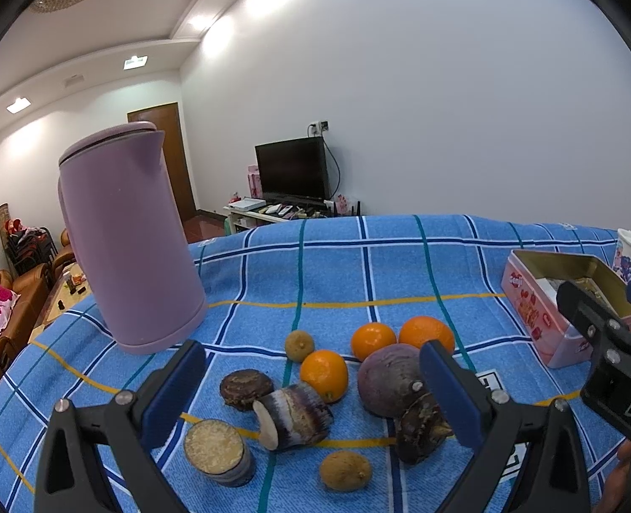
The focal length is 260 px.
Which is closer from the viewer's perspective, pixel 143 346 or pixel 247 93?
pixel 143 346

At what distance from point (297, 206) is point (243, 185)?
3.687 ft

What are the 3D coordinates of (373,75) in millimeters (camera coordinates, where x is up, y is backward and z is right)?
(1096, -1248, 350)

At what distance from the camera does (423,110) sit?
3.762ft

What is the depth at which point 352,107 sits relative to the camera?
144.7 cm

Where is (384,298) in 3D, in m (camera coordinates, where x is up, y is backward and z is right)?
(-0.045, -0.274, 0.076)

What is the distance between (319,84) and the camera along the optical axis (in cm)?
153.7

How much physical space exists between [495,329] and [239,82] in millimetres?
2852

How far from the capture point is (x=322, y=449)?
5.17 inches

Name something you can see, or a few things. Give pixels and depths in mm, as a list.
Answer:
- tablecloth (340,271): 302 mm
- kettle (124,241): 190 mm
- beetroot (387,379): 138 mm

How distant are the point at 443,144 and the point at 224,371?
1.404m

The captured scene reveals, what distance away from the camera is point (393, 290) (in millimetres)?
278

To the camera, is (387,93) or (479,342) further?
(387,93)

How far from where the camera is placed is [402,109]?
122.9cm

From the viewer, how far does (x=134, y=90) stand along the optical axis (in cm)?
268.2

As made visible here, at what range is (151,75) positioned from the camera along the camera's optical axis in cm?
278.6

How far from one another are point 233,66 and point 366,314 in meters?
2.922

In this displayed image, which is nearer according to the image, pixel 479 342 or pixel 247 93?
pixel 479 342
